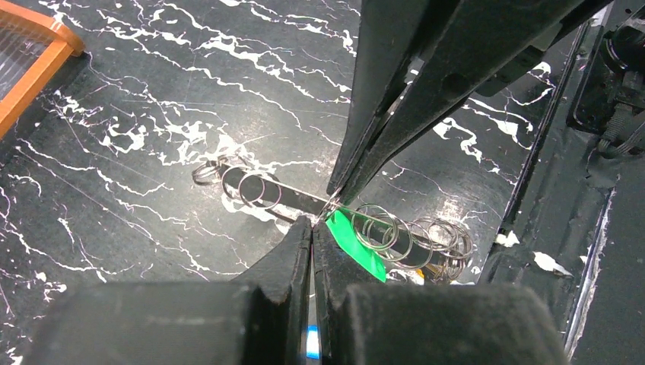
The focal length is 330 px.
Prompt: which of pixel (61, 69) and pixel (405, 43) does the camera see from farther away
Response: It's pixel (61, 69).

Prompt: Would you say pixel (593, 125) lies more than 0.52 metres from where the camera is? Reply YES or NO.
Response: NO

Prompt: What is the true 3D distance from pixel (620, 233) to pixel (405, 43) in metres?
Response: About 0.288 metres, straight-line.

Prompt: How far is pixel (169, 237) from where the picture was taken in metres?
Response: Close to 0.272 metres.

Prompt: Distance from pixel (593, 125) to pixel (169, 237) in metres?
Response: Looks like 0.384 metres.

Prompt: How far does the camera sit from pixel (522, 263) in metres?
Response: Maybe 0.261 metres.

